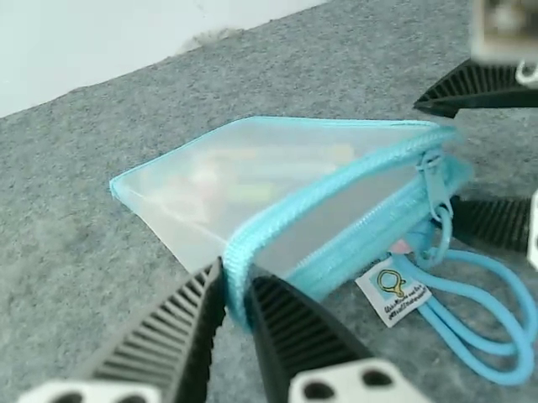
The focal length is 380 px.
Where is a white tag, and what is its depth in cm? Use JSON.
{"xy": [395, 294], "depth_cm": 19.3}
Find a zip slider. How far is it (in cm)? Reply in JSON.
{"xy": [430, 164], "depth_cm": 14.3}
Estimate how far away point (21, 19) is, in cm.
34.6
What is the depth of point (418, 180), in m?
0.143
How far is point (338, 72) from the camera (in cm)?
32.8
